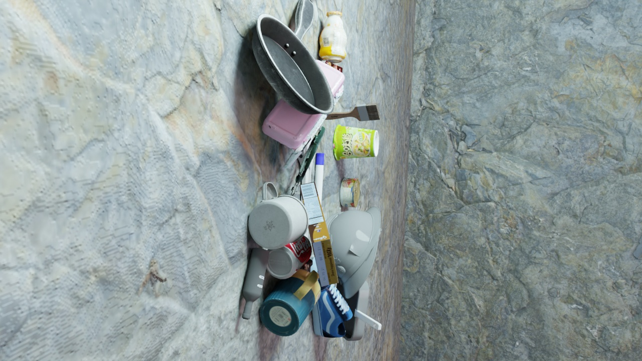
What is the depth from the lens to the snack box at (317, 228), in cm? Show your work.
Edge pixels: (308, 183), (330, 284)
Real size parallel to the image plane ≈ 19.4 cm
Size in the image = sqrt((330 - 308)^2 + (284 - 183)^2) = 103 px
Focal length ≈ 460 px
Depth = focal length * real size / size in the image = 460 * 19.4 / 103 = 86.6 cm
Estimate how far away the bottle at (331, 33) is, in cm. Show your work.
Edge pixels: (332, 10), (332, 63)
Real size parallel to the image plane ≈ 11.8 cm
Size in the image = 63 - 10 = 53 px
Depth = focal length * real size / size in the image = 460 * 11.8 / 53 = 102.4 cm
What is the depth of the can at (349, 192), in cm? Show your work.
Edge pixels: (349, 178), (349, 207)
Real size parallel to the image plane ≈ 8.4 cm
Size in the image = 207 - 178 = 29 px
Depth = focal length * real size / size in the image = 460 * 8.4 / 29 = 133.2 cm
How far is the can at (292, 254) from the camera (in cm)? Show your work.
Edge pixels: (267, 269), (311, 249)
Real size parallel to the image plane ≈ 9.0 cm
Size in the image = sqrt((311 - 267)^2 + (269 - 249)^2) = 48 px
Depth = focal length * real size / size in the image = 460 * 9.0 / 48 = 86.2 cm
